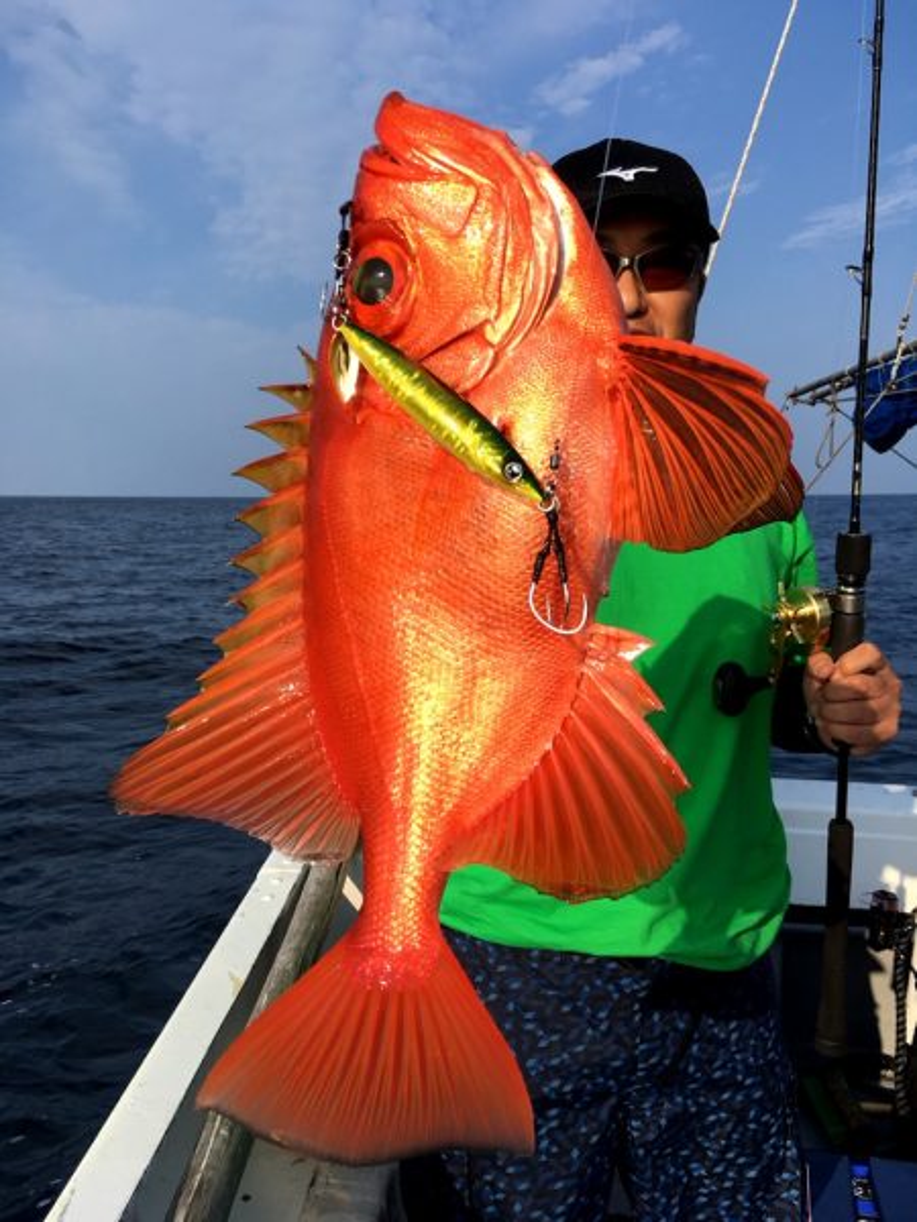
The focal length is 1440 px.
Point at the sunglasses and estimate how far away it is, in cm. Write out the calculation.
Pixel: (659, 265)
Endpoints: (606, 261), (699, 267)
Span in the image = sqrt((699 - 606)**2 + (267 - 261)**2) = 93 px
Physical span ~ 9.4 cm
Depth = focal length * physical span / span in the image = 1440 * 9.4 / 93 = 145.5 cm
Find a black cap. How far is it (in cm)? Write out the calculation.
Pixel: (636, 182)
Endpoints: (555, 161), (708, 206)
Span in the image = sqrt((708 - 555)**2 + (206 - 161)**2) = 159 px
Physical span ~ 15.6 cm
Depth = focal length * physical span / span in the image = 1440 * 15.6 / 159 = 141.3 cm
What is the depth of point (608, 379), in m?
1.042
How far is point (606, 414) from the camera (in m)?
1.048
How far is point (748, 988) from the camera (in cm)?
153.3
